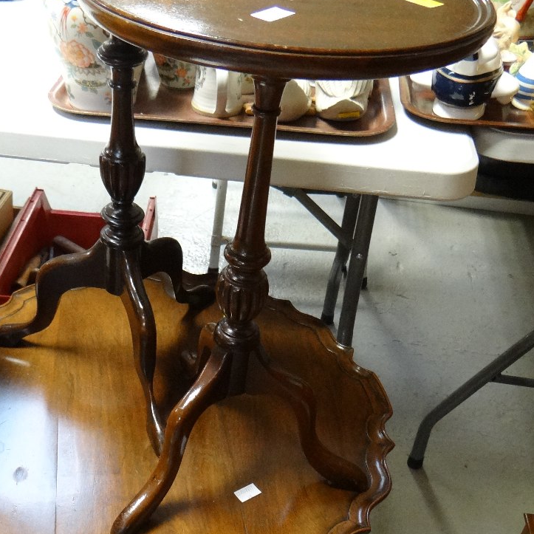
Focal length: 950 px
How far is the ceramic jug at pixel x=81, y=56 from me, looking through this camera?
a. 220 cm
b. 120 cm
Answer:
b.
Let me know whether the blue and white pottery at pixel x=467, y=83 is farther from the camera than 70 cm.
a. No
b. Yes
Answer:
b.
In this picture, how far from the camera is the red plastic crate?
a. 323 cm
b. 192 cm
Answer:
b.
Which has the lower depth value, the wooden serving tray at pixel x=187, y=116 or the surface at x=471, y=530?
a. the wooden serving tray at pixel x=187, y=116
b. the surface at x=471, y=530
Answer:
a.
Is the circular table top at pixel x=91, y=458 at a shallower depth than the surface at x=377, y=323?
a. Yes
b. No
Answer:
a.
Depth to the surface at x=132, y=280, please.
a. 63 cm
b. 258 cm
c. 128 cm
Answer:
c.
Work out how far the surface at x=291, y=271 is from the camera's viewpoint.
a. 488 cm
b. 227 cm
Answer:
b.
